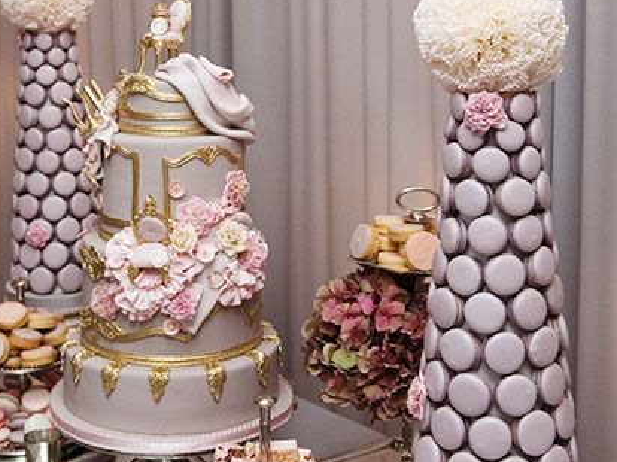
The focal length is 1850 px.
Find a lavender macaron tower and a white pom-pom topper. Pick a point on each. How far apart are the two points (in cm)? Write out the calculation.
Lavender macaron tower: pixel (500, 279), depth ≈ 175.2 cm
White pom-pom topper: pixel (491, 27), depth ≈ 171.0 cm
Difference in the image plane ≈ 23.2 cm
Depth difference = 175.2 - 171.0 = 4.2 cm
Distance = sqrt(difference in the image plane^2 + depth difference^2) = sqrt(23.2^2 + 4.2^2) = 23.6 cm
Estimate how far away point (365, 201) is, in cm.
249.7
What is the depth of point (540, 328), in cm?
177.0
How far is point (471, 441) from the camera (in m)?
1.787
